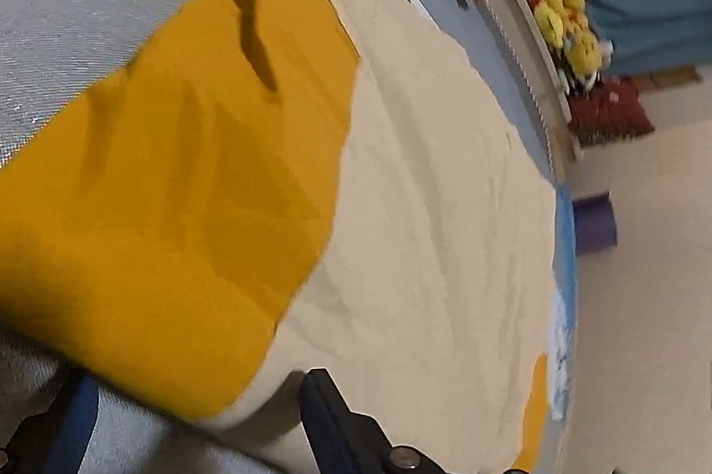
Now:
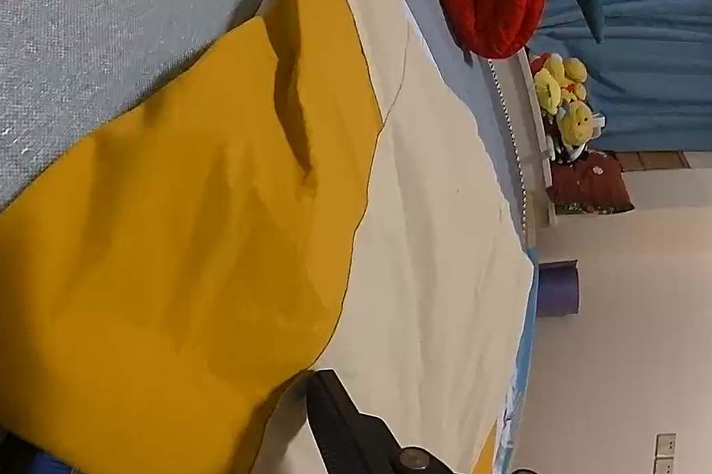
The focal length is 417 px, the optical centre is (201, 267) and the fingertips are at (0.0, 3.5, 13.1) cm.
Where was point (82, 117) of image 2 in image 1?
[80, 88]
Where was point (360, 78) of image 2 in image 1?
[327, 23]
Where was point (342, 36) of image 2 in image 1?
out of view
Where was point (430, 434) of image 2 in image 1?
[465, 356]
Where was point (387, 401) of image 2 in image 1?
[409, 318]
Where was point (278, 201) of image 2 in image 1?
[256, 129]
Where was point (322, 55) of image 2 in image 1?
[279, 3]
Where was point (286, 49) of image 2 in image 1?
[248, 3]
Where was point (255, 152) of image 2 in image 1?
[227, 88]
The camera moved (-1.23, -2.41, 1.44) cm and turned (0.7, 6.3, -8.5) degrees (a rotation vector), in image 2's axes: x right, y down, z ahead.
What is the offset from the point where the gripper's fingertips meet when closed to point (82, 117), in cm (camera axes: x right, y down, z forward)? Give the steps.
Same point in image 1: (80, 88)
Lens distortion: too large to triangulate
Estimated depth ≈ 11.8 cm
Right of the camera ≈ -3.6 cm
Down from the camera ≈ -4.6 cm
From the fingertips = (right, down, depth) - fingertips = (-3.6, -4.6, 11.8) - (0.0, 3.5, 13.1) = (-3.6, -8.1, -1.3) cm
Would closing now pinch that exact spot? no
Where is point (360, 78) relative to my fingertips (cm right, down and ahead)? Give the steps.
Same point in image 1: (327, 23)
Lens distortion: too large to triangulate
Estimated depth ≈ 16.3 cm
Right of the camera ≈ 7.1 cm
Down from the camera ≈ -8.4 cm
From the fingertips = (right, down, depth) - fingertips = (7.1, -8.4, 16.3) - (0.0, 3.5, 13.1) = (7.1, -11.9, 3.2) cm
Would closing now pinch that exact spot? no
